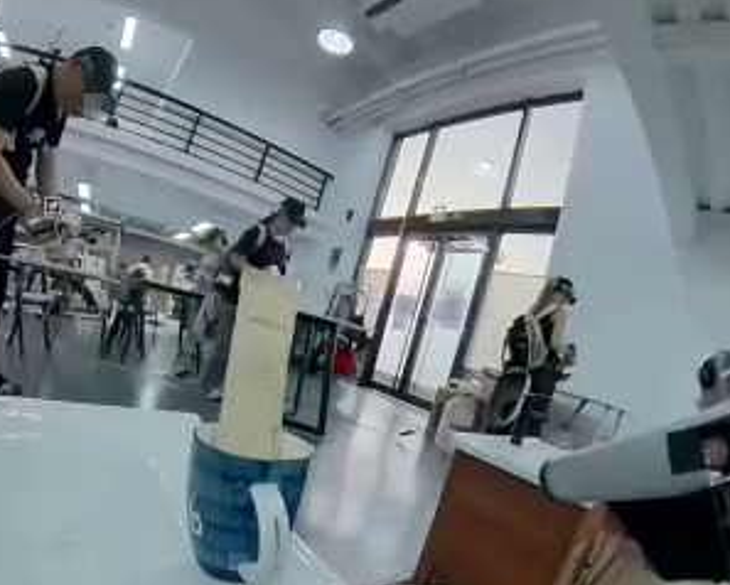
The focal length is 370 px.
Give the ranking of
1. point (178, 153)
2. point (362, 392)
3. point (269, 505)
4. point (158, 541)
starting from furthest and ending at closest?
point (178, 153), point (362, 392), point (158, 541), point (269, 505)

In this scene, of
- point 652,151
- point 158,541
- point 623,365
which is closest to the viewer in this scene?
point 158,541

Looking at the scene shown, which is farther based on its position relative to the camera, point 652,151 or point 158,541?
point 652,151

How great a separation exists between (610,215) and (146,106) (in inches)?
249.74

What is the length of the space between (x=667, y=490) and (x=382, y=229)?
6.164m

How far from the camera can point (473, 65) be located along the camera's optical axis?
15.879 feet

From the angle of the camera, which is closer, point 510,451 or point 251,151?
point 510,451

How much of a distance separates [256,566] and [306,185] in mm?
7166

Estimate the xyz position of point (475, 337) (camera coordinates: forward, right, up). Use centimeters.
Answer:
(440.4, 134.2, -51.6)

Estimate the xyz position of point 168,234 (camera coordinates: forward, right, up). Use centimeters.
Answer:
(615.4, -328.1, 109.3)

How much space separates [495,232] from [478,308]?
0.991 metres

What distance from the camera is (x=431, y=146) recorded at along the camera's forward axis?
601.3cm

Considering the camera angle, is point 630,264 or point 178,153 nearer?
point 630,264

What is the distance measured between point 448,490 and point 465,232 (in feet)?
14.450

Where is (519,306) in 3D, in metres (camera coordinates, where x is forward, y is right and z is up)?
(4.106, 1.761, -0.097)

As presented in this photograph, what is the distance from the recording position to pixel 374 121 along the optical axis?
22.211ft

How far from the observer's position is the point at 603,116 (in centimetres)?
359.3

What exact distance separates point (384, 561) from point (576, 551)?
2.035 feet

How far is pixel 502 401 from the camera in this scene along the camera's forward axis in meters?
2.403

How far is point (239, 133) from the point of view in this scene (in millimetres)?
6184

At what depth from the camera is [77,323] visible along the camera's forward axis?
11.898 ft

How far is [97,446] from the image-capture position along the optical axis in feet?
1.095

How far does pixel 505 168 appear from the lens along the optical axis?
15.883 ft
